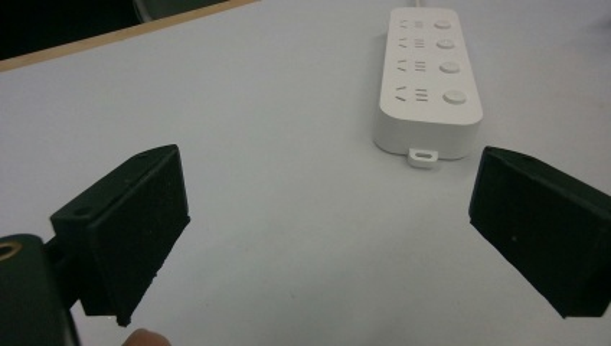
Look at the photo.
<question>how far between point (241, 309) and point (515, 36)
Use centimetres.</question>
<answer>approx. 40.1 centimetres</answer>
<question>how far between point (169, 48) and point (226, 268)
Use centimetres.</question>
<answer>approx. 31.8 centimetres</answer>
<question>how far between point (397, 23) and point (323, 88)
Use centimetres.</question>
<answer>approx. 10.5 centimetres</answer>
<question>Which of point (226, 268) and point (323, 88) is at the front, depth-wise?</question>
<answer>point (226, 268)</answer>
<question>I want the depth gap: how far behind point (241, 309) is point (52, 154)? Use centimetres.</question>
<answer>approx. 9.5 centimetres</answer>
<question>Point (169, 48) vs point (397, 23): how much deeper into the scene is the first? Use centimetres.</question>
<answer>approx. 6.7 centimetres</answer>
